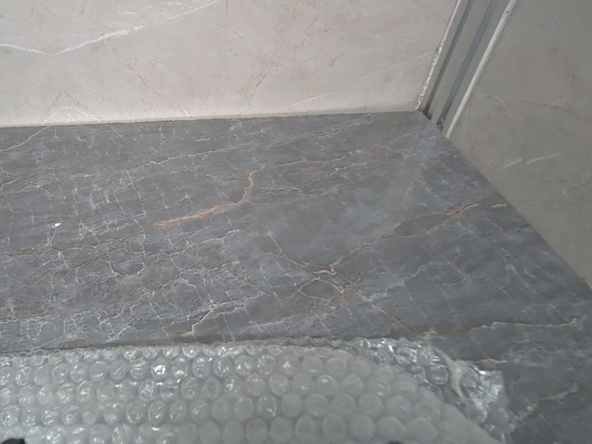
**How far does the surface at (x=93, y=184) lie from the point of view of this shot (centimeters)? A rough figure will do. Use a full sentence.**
The range from the camera to the surface at (x=93, y=184) is 29 cm.

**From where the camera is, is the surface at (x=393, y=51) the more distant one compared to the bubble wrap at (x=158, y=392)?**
Yes.

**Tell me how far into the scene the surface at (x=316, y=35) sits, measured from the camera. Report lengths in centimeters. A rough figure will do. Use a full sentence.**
The distance between the lens and the surface at (x=316, y=35) is 43 cm.

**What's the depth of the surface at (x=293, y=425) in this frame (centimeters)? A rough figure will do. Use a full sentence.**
The depth of the surface at (x=293, y=425) is 18 cm.

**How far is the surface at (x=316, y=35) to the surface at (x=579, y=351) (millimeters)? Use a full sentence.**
The distance separating the surface at (x=316, y=35) and the surface at (x=579, y=351) is roughly 350 mm.

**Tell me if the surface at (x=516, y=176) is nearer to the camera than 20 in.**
Yes.

